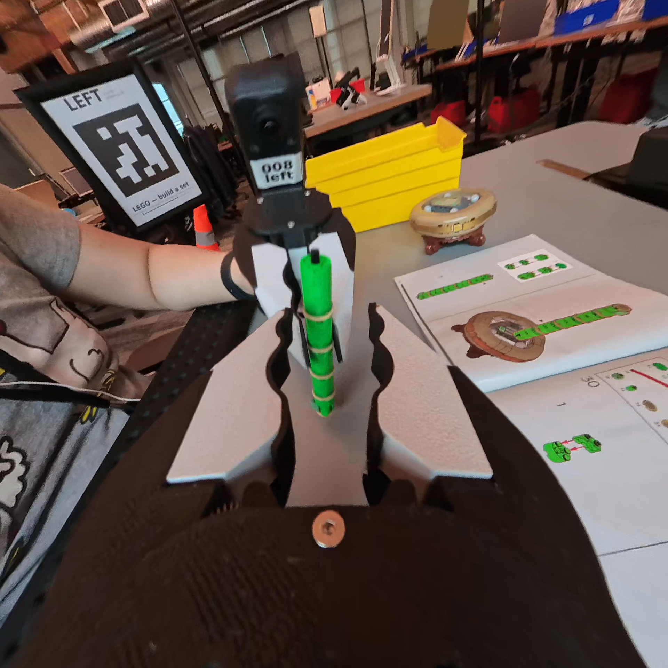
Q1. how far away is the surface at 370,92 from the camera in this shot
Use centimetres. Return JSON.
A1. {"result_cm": 213.3}

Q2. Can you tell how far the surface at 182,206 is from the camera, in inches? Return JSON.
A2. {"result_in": 30.9}

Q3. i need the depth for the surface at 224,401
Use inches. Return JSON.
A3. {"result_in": 3.2}

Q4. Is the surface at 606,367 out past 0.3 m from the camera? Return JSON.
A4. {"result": false}

